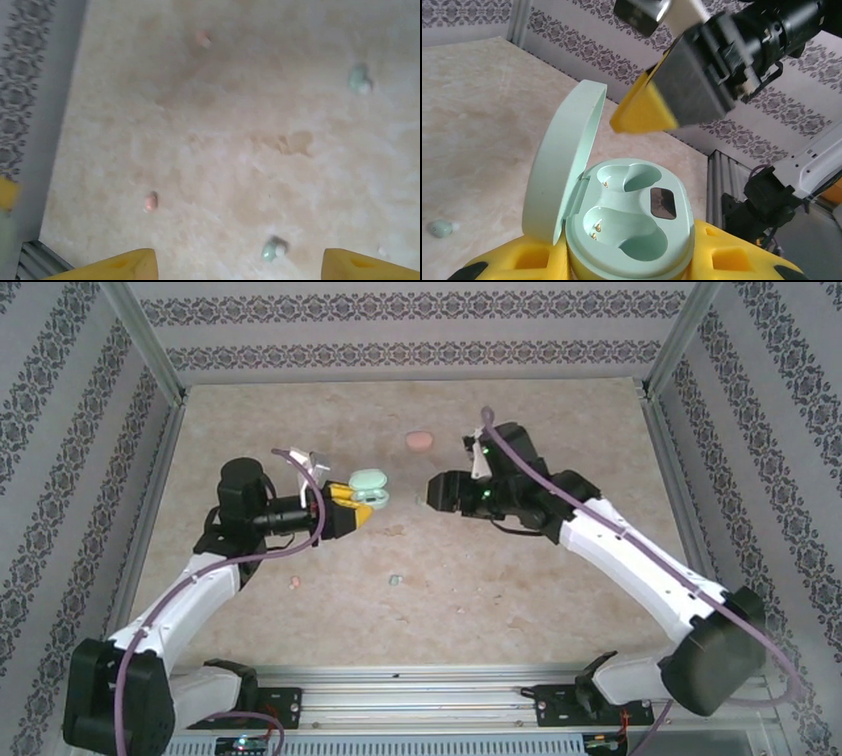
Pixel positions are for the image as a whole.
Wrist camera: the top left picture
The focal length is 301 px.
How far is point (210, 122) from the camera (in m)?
0.387
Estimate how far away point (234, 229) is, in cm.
34.7
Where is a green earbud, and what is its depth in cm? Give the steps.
Location: (360, 78)
Edge pixels: (354, 66), (364, 94)
Span in the image = sqrt((364 - 354)^2 + (94 - 66)^2) = 30 px
Physical span ≈ 2.9 cm
Depth = focal length * physical span / span in the image = 301 * 2.9 / 30 = 29.1 cm
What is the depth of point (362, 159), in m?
0.278
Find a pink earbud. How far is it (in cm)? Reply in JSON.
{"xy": [202, 38], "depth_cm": 39.8}
